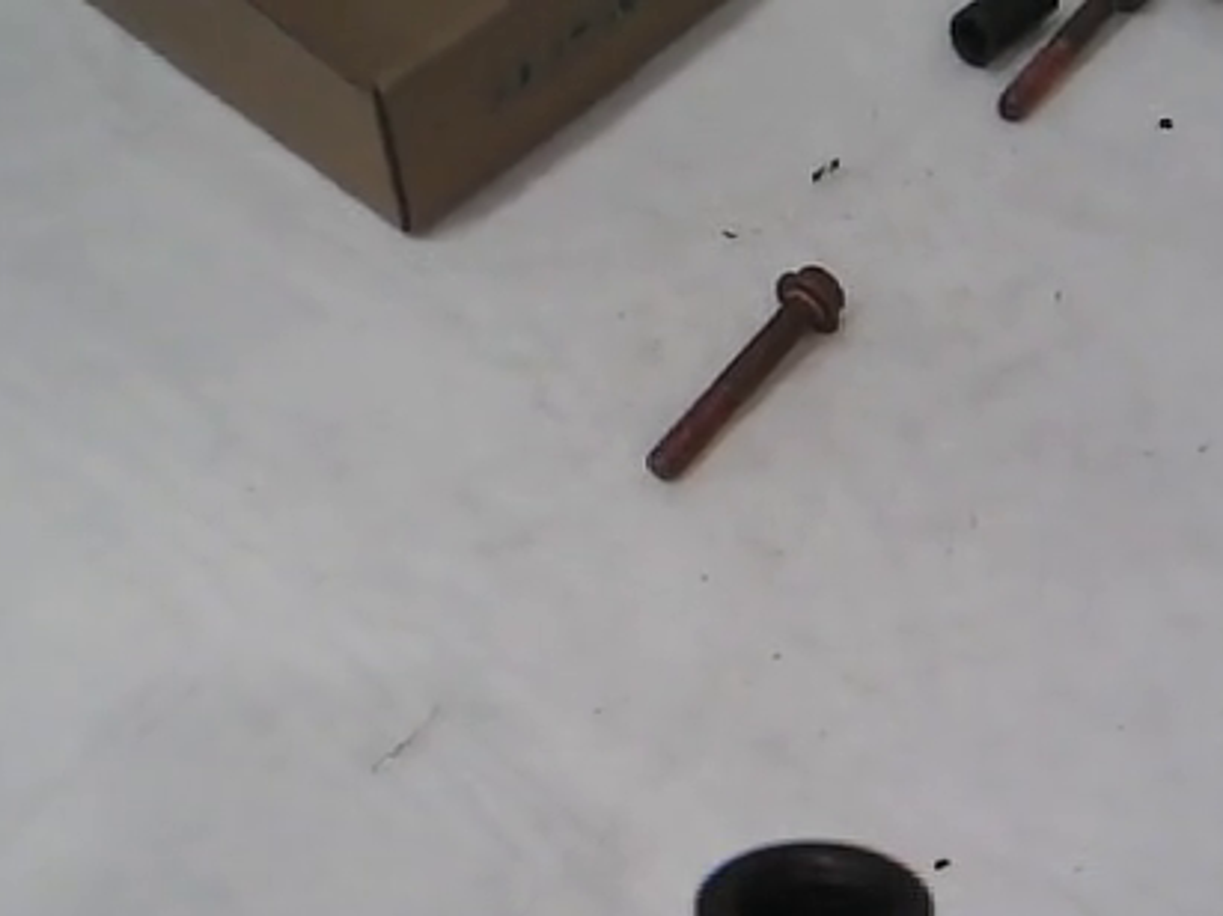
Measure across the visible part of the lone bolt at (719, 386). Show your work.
True size ≈ 7.2 cm
Edges: (649, 453), (833, 280)
Apparent size = √((833 − 649)² + (453 − 280)²) = 253 px
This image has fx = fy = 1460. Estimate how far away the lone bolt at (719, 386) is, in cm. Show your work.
Depth = focal length × true size ÷ apparent size = 1460 × 7.2 ÷ 253 = 41.5 cm
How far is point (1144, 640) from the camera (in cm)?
37.5
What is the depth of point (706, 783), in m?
0.348
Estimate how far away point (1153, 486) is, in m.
0.397
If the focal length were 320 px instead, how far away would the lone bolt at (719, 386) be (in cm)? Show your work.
Depth = focal length × true size ÷ apparent size = 320 × 7.2 ÷ 253 = 9.1 cm
